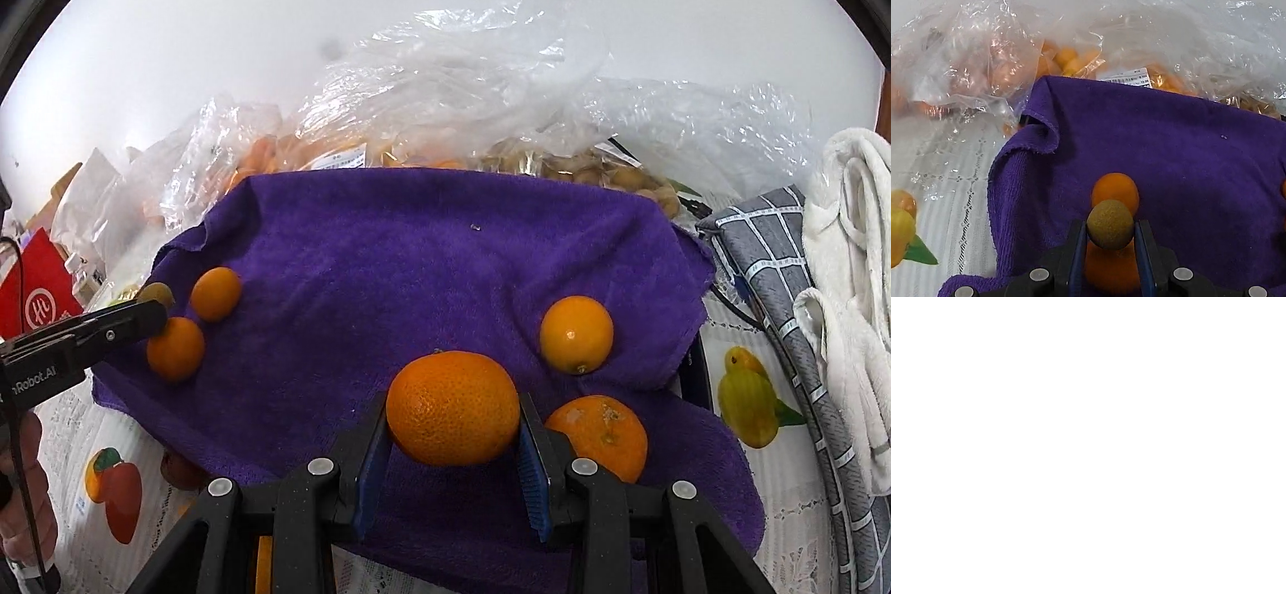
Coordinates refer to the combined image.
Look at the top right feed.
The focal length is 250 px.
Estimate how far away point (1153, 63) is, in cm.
26.2
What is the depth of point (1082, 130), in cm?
22.4
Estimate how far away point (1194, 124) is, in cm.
25.9
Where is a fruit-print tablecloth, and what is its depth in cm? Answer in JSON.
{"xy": [911, 205], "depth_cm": 14.1}
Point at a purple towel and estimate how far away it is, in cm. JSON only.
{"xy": [1195, 157], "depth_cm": 23.6}
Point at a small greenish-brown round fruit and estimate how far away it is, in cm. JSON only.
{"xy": [1109, 225], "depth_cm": 11.4}
